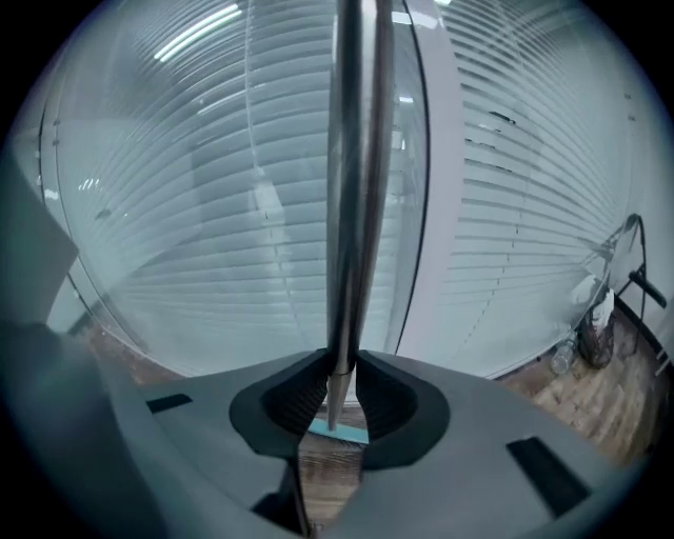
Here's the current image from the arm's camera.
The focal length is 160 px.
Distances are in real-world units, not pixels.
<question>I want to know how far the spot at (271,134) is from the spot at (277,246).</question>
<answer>About 127 mm apart.</answer>
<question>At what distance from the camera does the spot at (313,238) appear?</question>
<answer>Its depth is about 183 mm.</answer>
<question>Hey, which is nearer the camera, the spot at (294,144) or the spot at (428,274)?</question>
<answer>The spot at (294,144), I think.</answer>
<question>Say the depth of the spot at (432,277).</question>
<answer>199 mm or so.</answer>
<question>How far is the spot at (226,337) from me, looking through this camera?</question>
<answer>Roughly 311 mm from the viewpoint.</answer>
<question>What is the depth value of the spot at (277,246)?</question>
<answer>Maybe 191 mm.</answer>
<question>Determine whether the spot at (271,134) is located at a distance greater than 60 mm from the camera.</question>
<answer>yes</answer>
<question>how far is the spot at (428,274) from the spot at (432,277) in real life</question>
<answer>About 9 mm apart.</answer>
